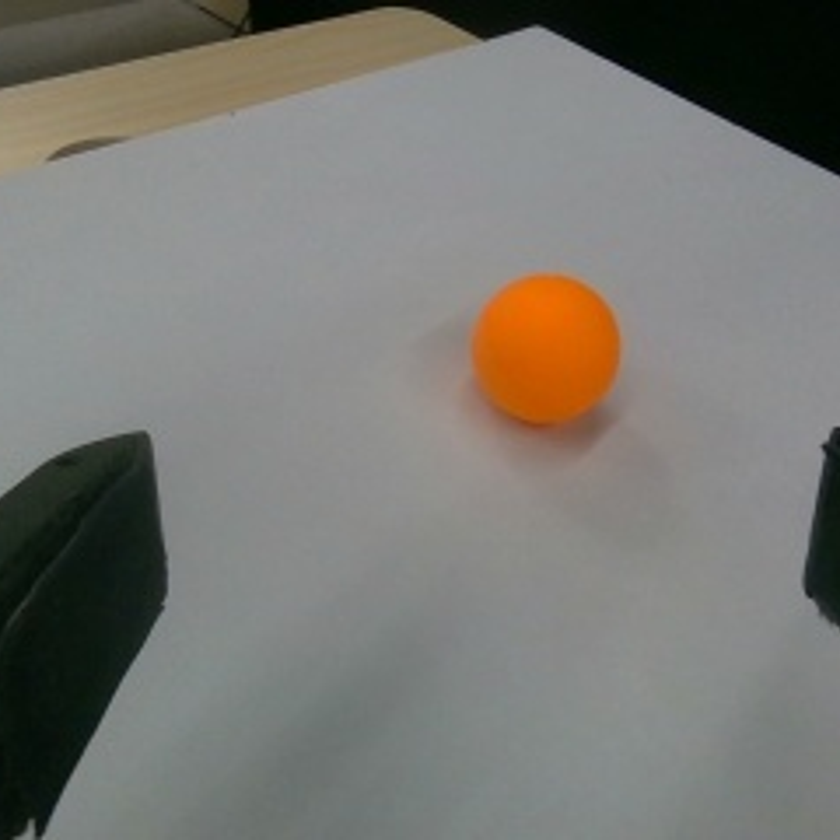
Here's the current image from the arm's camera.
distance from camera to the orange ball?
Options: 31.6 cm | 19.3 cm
19.3 cm
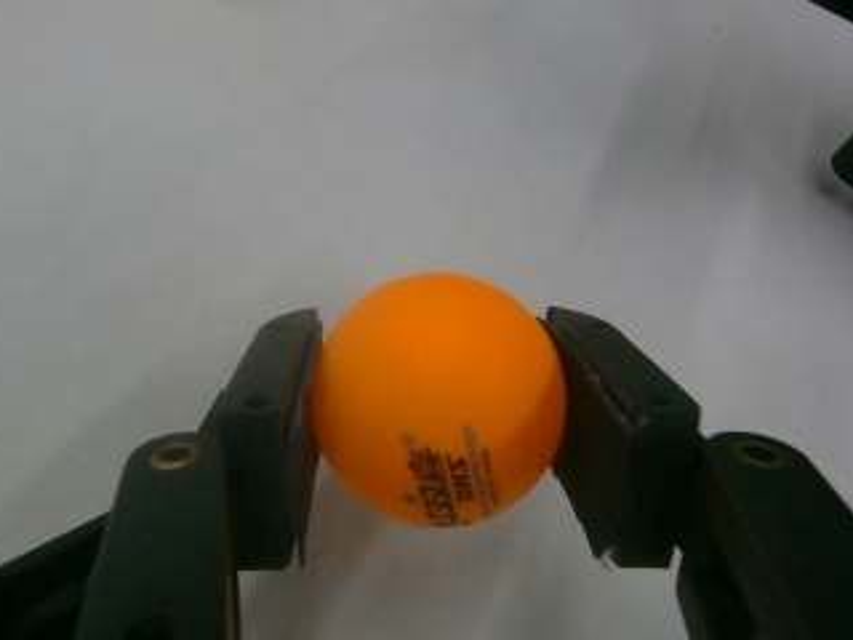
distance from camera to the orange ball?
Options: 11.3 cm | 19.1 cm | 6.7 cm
6.7 cm
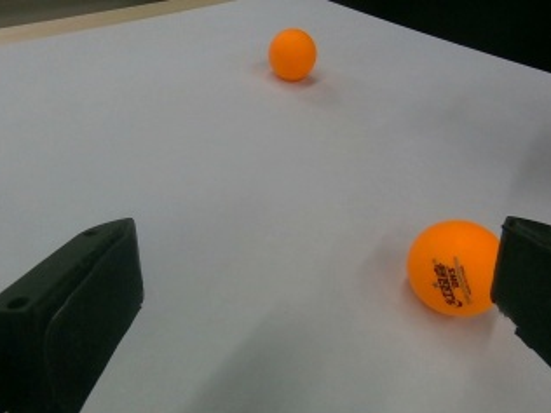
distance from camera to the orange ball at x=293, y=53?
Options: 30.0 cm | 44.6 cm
30.0 cm
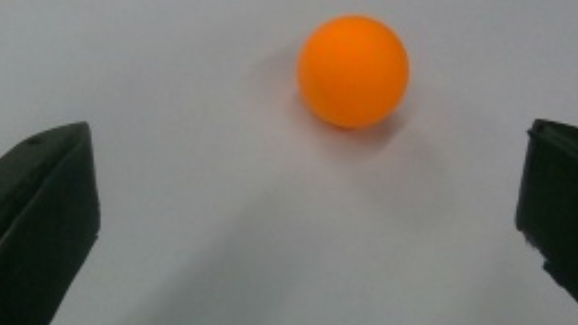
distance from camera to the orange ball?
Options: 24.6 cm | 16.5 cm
16.5 cm
